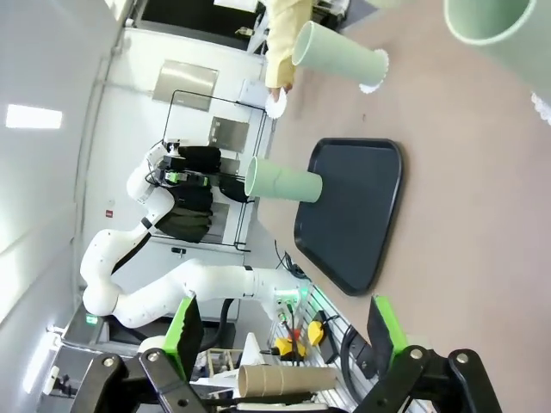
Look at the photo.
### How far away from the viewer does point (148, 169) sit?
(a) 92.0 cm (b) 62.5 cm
a

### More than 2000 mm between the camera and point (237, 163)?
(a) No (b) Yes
b

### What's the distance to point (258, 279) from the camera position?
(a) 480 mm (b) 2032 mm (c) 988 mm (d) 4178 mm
c

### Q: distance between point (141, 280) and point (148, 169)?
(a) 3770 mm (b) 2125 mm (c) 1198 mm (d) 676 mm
a

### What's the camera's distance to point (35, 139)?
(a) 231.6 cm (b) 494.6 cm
a

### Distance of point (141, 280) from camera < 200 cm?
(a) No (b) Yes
a

